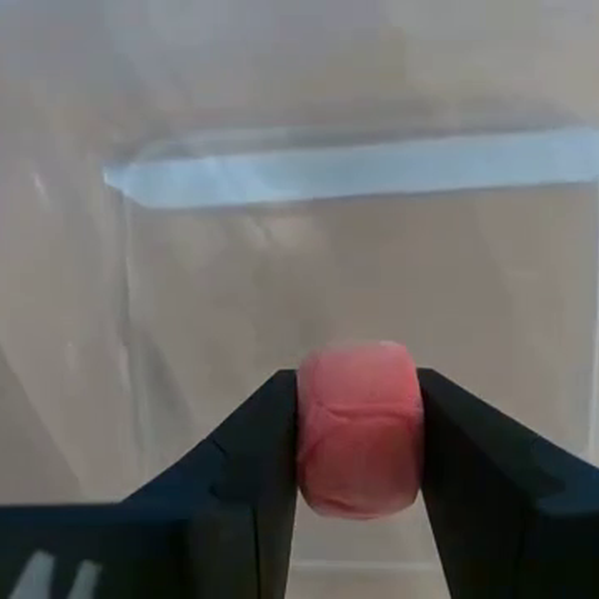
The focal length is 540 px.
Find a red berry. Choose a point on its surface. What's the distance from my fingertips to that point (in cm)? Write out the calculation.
Where the fingertips would meet: at (360, 395), depth ≈ 10.9 cm
Red berry: at (356, 428), depth ≈ 8.6 cm
Forward = object depth - fingertip depth = 8.6 - 10.9 = -2.3 cm
Right of the fingertips ≈ -0.3 cm
Down from the fingertips ≈ 0.1 cm
Distance = √(forward² + right² + down²) = √((-2.3)² + (-0.3)² + 0.1²) = 2.3 cm
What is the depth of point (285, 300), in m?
0.14
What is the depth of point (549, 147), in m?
0.12
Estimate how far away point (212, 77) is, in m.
0.13
